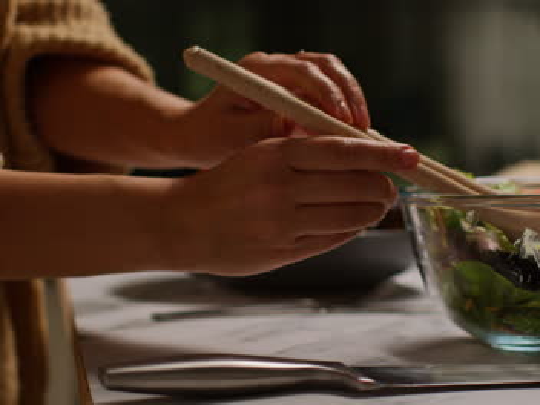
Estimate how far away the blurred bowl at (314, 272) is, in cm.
141.8
